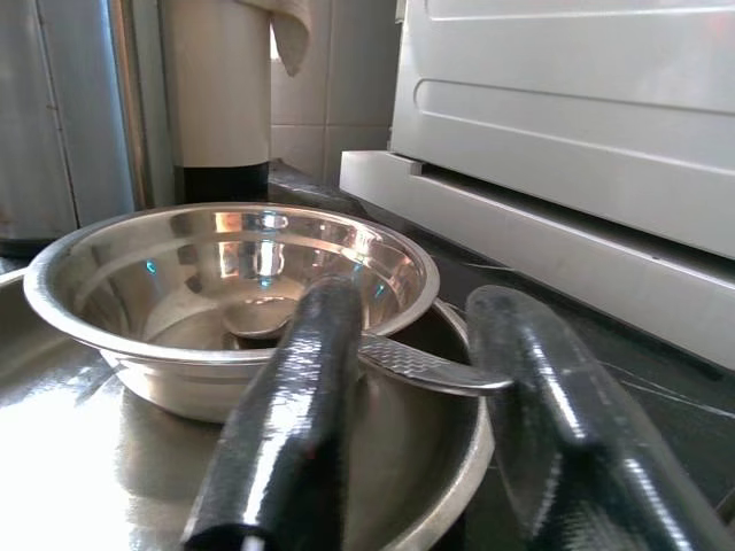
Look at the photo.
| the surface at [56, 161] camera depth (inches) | 10.5 |
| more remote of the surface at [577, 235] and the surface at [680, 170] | surface at [577, 235] |
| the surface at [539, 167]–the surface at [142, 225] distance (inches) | 11.8 |
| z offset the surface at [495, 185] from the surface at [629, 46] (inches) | 5.1 |
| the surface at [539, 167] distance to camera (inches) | 14.6 |
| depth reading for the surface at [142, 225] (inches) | 8.0 |
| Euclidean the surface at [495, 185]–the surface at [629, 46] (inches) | 6.2 |
